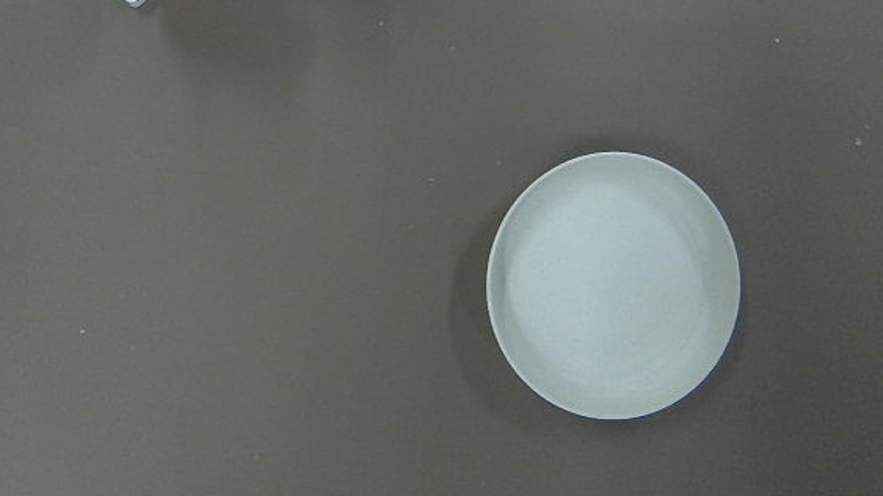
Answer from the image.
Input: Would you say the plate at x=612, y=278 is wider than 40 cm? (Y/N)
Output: N.
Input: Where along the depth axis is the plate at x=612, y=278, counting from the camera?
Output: I'd estimate 536 mm.
